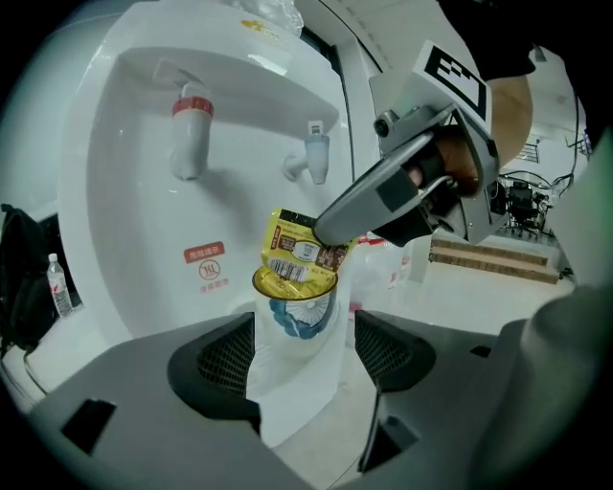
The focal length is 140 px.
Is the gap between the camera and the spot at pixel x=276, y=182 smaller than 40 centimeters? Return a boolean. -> True
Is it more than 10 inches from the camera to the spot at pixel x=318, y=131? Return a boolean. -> False
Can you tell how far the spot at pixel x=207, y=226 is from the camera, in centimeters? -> Around 12.8 centimeters
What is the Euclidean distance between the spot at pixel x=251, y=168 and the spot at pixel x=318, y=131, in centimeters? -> Around 8.4 centimeters
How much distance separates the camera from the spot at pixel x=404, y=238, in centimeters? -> Around 13.7 centimeters
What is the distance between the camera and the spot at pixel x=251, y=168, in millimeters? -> Around 146 millimeters
